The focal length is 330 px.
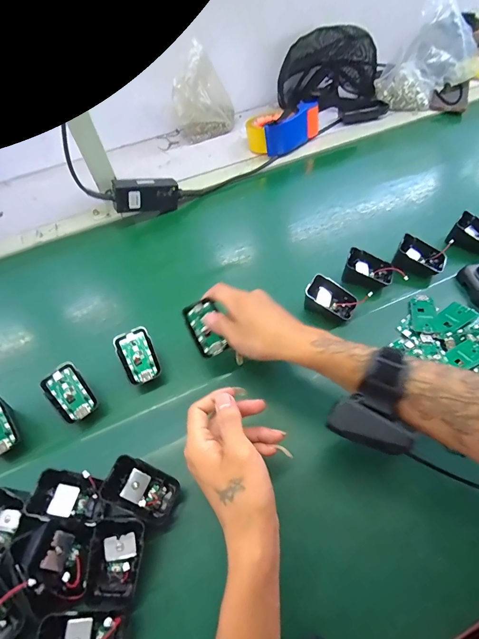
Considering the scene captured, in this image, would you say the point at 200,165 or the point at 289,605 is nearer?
the point at 289,605

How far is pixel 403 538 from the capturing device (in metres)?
0.346

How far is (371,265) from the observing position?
1.572 feet

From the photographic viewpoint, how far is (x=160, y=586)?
29.6cm

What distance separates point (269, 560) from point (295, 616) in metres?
0.144

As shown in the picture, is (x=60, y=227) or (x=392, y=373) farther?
(x=60, y=227)

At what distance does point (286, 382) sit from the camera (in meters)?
0.412

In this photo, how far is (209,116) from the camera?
75.3 centimetres

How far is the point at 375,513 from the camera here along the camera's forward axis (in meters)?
0.361

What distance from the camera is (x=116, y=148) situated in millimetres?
807

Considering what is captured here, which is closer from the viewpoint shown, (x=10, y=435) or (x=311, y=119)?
(x=10, y=435)

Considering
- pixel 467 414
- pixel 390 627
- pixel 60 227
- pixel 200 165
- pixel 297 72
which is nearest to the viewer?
pixel 467 414

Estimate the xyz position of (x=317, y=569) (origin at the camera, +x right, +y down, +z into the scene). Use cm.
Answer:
(8.3, 26.6, 34.8)

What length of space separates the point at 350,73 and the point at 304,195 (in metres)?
0.332

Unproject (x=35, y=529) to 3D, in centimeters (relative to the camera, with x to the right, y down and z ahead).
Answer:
(-18.8, 19.3, 30.0)

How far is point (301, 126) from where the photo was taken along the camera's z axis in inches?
27.22

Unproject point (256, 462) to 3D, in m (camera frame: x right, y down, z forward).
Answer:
(0.014, 0.114, 0.261)

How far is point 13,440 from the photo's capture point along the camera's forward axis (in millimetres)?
376

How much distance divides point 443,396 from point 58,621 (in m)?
0.362

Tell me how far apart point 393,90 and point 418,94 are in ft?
0.195

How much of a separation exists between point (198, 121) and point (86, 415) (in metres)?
0.685

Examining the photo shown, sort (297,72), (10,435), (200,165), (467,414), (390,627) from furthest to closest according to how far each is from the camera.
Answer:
(297,72) > (200,165) > (10,435) > (390,627) > (467,414)

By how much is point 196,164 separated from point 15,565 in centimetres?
72.1
